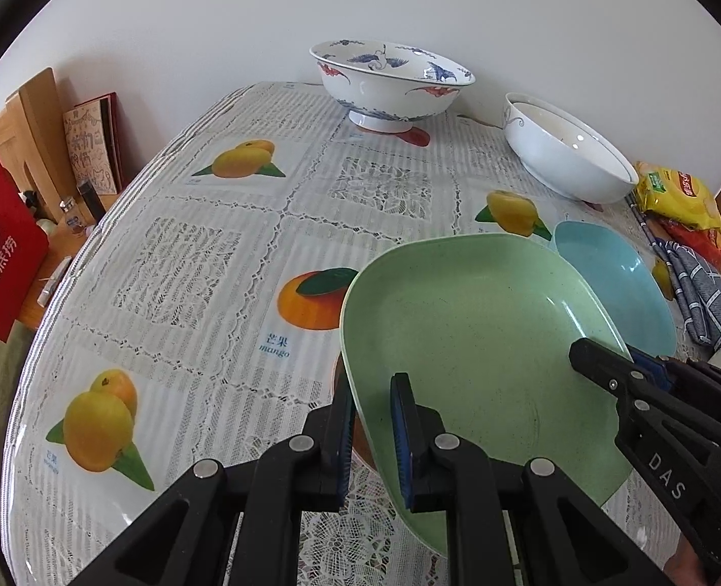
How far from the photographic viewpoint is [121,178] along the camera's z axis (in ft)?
1.543

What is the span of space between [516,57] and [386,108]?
0.252 m

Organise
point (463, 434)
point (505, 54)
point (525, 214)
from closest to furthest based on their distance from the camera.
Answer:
1. point (463, 434)
2. point (525, 214)
3. point (505, 54)

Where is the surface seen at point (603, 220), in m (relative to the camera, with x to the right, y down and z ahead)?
(0.290, -0.091, 0.285)

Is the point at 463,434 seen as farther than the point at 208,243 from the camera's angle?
No

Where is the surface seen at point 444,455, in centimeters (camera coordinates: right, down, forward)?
(2.1, 4.1, 7.0)

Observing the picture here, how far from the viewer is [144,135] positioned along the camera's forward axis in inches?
17.46

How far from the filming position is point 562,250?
22.2 centimetres

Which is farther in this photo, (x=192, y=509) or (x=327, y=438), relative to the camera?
(x=327, y=438)

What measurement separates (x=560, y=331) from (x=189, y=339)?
212 mm

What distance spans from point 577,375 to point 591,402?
1.8 cm

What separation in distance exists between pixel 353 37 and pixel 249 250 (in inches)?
13.83

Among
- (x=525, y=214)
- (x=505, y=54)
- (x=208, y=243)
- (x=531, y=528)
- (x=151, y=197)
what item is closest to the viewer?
(x=531, y=528)

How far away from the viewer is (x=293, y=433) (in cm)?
13.8

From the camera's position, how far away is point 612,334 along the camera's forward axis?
0.128 metres

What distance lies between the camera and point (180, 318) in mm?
163

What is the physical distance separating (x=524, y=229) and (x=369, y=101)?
0.599 feet

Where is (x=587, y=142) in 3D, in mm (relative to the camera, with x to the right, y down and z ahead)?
(323, -221, 322)

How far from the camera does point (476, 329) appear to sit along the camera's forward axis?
15.7cm

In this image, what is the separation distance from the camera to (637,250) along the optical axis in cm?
26.8

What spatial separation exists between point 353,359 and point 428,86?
243 mm

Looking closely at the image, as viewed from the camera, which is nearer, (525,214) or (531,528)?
(531,528)

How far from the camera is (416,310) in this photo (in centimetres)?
15.5
